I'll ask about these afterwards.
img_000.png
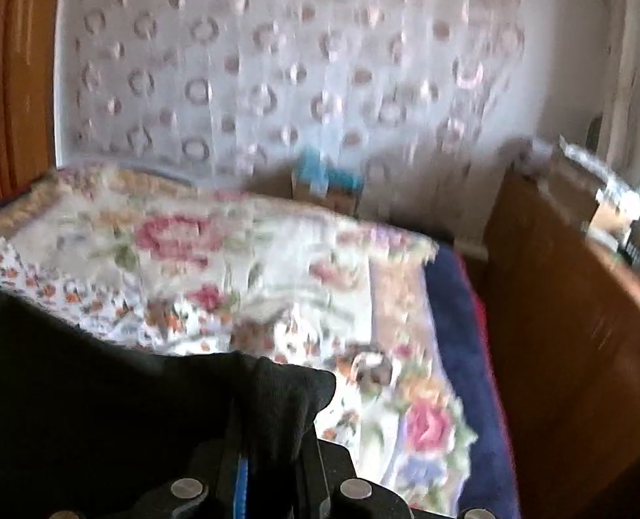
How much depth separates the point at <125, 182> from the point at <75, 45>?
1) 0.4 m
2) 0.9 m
1
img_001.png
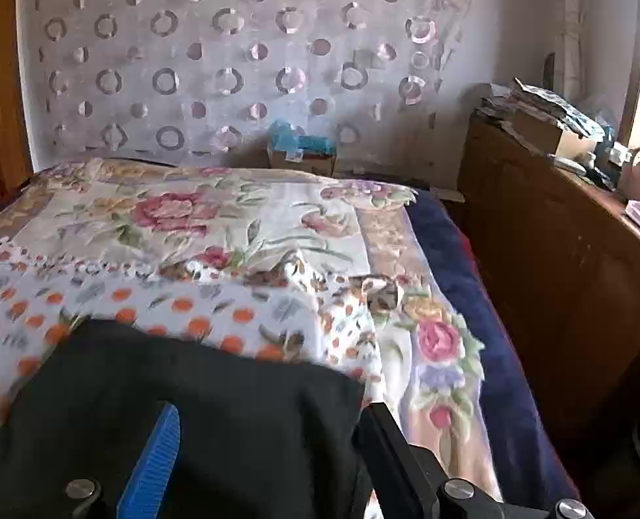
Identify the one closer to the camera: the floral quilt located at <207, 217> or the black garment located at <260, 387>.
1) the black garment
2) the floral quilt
1
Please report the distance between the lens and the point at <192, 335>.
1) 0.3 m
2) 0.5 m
1
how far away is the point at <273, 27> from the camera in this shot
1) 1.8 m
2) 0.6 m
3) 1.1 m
1
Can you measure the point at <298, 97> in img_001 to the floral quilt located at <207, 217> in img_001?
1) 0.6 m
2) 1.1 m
2
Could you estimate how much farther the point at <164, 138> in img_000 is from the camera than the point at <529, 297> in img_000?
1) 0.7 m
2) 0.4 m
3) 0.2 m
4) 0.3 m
2
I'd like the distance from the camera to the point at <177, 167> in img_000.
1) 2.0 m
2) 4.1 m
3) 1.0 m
1
